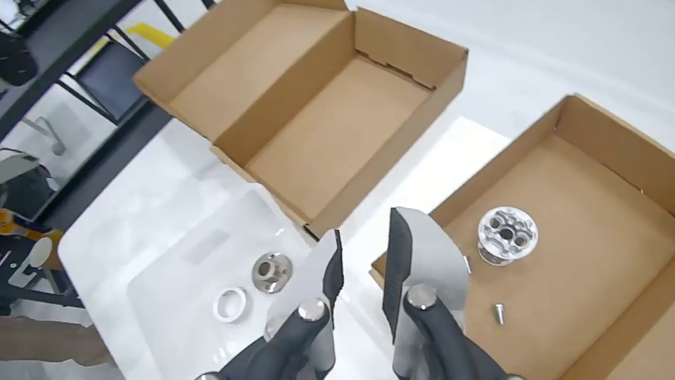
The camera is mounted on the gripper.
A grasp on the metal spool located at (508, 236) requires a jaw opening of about 0.059m.
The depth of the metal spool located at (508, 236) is 0.309m.
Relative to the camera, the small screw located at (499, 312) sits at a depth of 0.320m.
